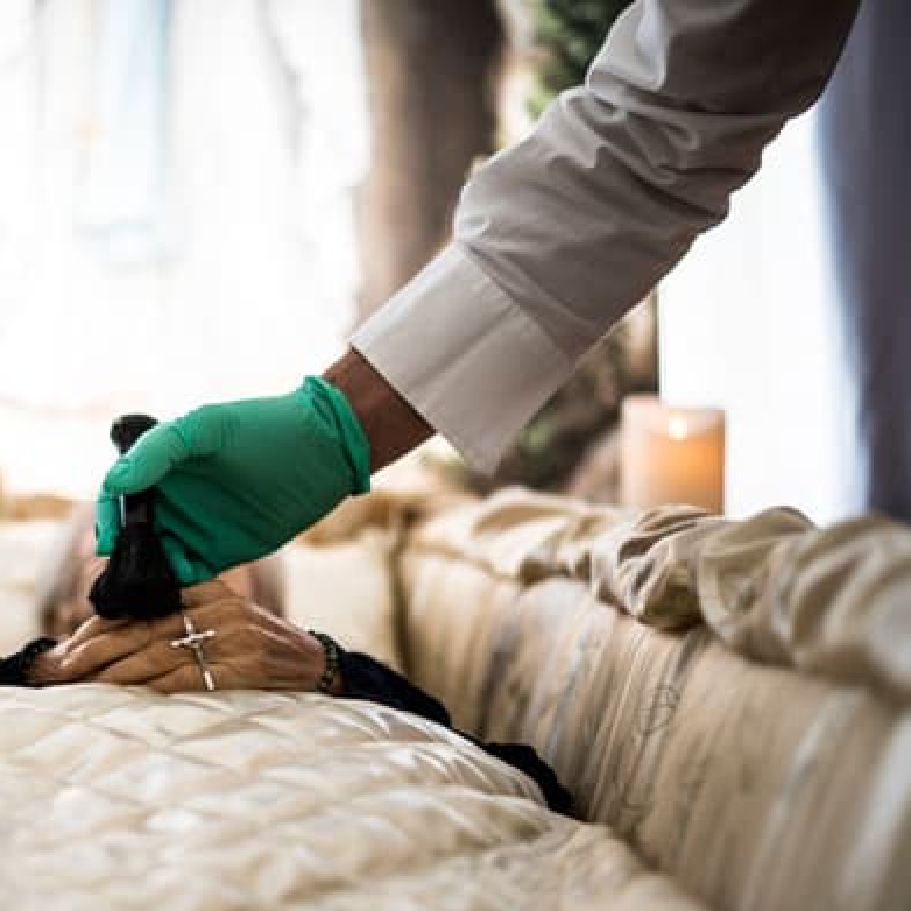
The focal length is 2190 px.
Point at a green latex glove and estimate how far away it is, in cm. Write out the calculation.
Position in the image: (241, 476)
Edge pixels: (96, 530), (362, 432)
Span in the image = √((362 - 96)² + (530 - 432)²) = 283 px
True span ≈ 16.1 cm
Depth = focal length × true span / span in the image = 2190 × 16.1 / 283 = 124.6 cm
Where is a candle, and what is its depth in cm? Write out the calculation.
Position in the image: (669, 455)
Edge pixels: (625, 399), (721, 511)
Span in the image = √((721 - 625)² + (511 - 399)²) = 148 px
True span ≈ 12.2 cm
Depth = focal length × true span / span in the image = 2190 × 12.2 / 148 = 180.5 cm
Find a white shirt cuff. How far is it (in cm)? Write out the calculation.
Position in the image: (464, 355)
Edge pixels: (401, 290), (525, 422)
Span in the image = √((525 - 401)² + (422 - 290)²) = 181 px
True span ≈ 10.3 cm
Depth = focal length × true span / span in the image = 2190 × 10.3 / 181 = 124.6 cm
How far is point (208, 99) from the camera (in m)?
2.042
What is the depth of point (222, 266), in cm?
204.9
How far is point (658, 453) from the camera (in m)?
1.821
